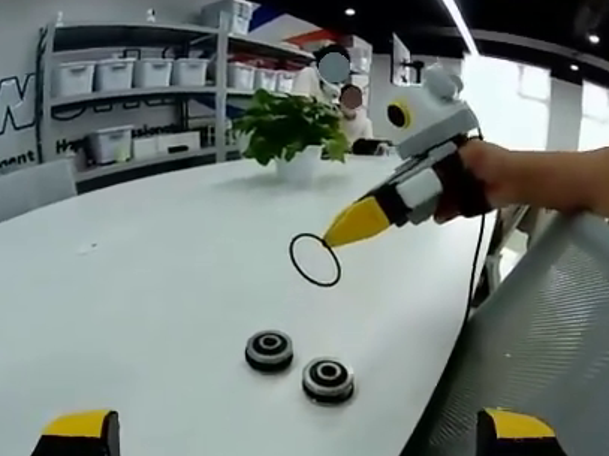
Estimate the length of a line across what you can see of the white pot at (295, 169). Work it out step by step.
True size: about 12.1 cm
Edges: (277, 165), (316, 165)
Apparent size = 316 - 277 = 39 px
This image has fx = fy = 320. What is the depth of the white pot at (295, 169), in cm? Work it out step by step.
Distance = focal length * true size / apparent size = 320 * 12.1 / 39 = 99.3 cm
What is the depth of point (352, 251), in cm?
51.9
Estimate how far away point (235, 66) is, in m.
2.316
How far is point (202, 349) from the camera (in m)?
0.293
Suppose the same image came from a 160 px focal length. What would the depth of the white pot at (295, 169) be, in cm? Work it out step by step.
Distance = focal length * true size / apparent size = 160 * 12.1 / 39 = 49.6 cm
